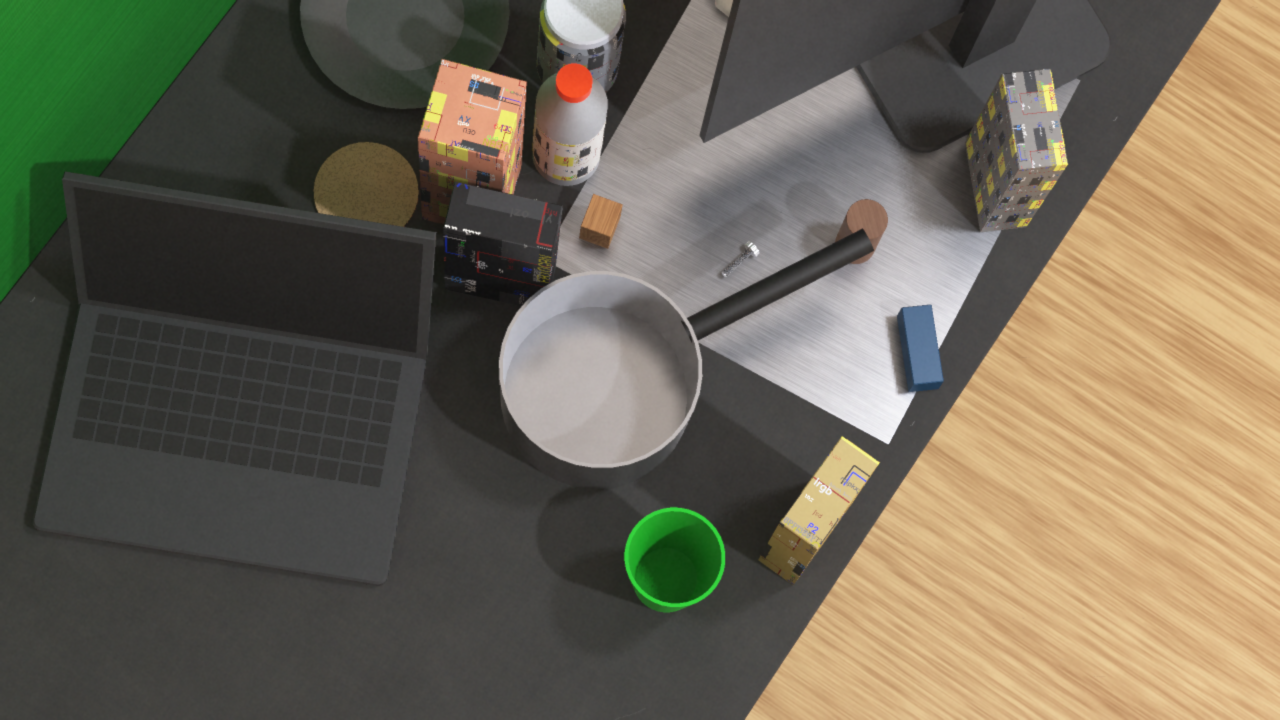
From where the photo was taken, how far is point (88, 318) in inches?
91.47

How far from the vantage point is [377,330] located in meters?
2.302

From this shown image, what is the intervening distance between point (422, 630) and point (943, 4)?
69.4cm

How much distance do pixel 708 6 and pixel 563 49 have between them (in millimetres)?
204

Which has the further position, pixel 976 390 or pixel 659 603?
pixel 976 390

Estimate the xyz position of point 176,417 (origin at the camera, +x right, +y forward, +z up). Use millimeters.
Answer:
(-395, 2305, -49)

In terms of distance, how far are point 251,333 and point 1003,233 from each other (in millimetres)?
669

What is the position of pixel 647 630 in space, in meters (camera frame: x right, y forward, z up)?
(0.006, 2.297, -0.230)

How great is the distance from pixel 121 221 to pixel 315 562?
0.329 m

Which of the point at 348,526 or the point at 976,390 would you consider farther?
the point at 976,390

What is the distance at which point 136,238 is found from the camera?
2229 mm

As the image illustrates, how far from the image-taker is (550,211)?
2.199m

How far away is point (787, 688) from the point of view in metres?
3.163

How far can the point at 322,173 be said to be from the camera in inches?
93.64

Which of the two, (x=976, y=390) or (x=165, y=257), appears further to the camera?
(x=976, y=390)

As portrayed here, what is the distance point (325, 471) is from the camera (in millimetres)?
2301

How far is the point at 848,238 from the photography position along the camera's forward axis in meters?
2.271
